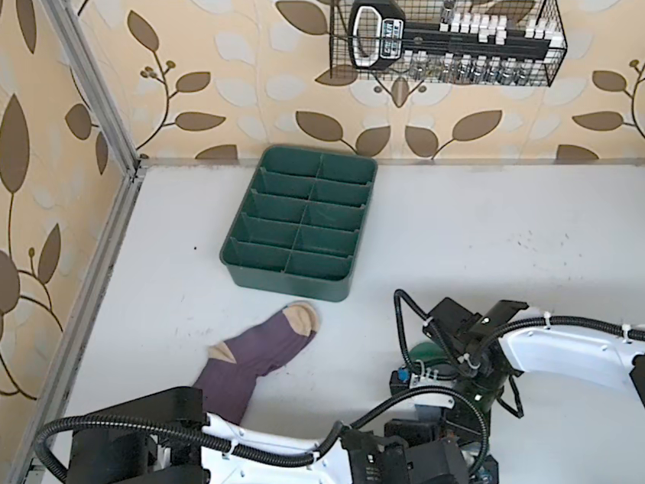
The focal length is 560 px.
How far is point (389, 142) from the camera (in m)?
1.231
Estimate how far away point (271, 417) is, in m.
0.889
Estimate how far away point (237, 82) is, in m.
1.109
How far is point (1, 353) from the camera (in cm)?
84.5
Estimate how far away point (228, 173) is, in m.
1.221
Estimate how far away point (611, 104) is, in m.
1.131
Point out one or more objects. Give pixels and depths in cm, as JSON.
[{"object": "green divided plastic tray", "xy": [298, 224], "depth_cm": 103.8}, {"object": "black socket set holder", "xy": [460, 46], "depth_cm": 84.7}]
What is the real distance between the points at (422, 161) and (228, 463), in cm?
89.5
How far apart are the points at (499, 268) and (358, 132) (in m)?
0.413
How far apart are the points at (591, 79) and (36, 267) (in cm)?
106.6
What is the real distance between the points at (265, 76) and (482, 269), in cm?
55.6
